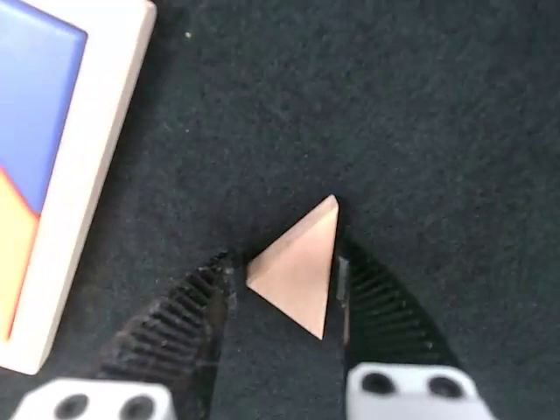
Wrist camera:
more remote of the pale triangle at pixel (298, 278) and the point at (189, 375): pale triangle at pixel (298, 278)
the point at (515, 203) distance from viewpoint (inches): 4.8
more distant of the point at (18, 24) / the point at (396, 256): point at (396, 256)
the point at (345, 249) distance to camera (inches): 4.8
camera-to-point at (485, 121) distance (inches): 4.3
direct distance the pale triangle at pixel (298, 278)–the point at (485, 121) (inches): 2.7
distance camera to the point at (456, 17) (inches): 3.9
